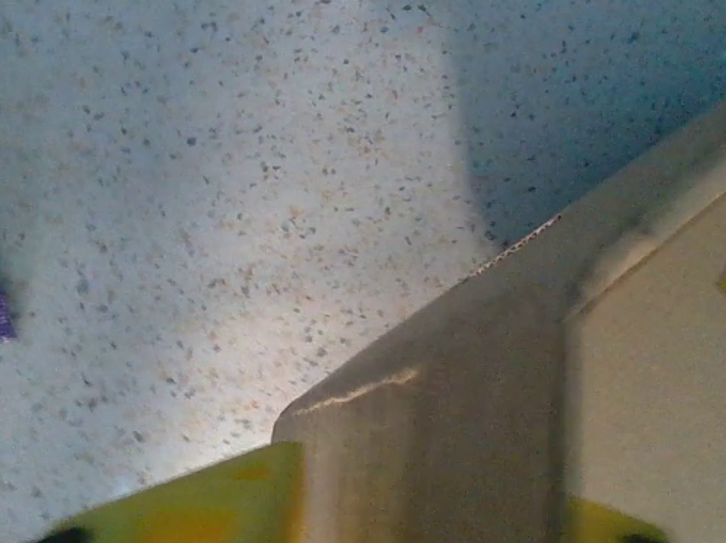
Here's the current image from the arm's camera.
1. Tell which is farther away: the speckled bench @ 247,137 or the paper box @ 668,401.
The paper box
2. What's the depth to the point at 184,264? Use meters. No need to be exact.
0.20m
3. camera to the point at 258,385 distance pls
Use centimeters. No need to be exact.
20cm
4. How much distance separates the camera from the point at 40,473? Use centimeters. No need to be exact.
18cm
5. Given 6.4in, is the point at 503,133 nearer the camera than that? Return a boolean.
False
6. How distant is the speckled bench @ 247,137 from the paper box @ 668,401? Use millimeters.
209mm
